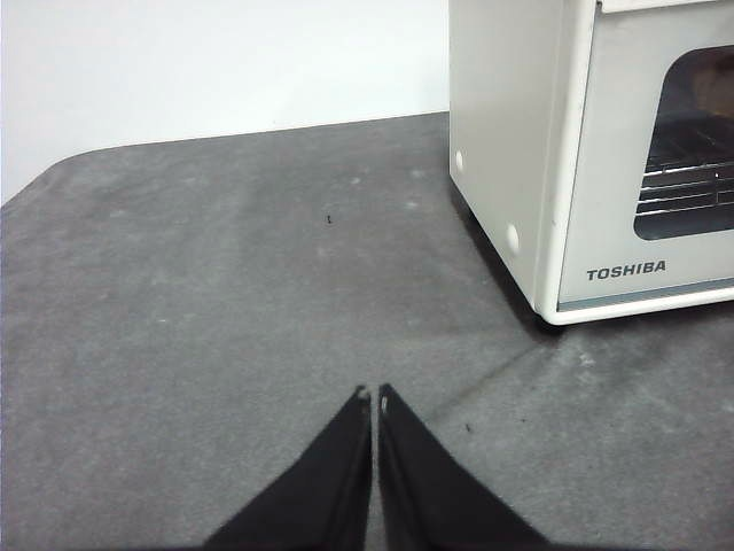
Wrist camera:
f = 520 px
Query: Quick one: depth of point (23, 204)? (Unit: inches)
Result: ~21.6 in
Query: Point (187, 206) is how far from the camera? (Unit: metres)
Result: ~0.512 m
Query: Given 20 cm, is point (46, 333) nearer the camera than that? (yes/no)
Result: No
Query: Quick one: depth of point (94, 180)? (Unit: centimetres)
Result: ~58.9 cm
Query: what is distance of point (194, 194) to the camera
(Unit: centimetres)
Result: ~53.3 cm
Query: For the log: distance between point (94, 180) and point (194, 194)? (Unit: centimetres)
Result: ~14.5 cm
